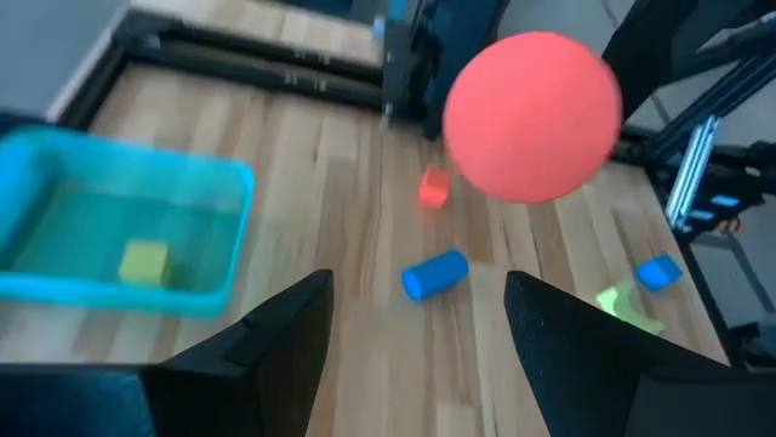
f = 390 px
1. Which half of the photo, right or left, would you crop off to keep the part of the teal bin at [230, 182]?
Right
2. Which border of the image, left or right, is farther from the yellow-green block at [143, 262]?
Right
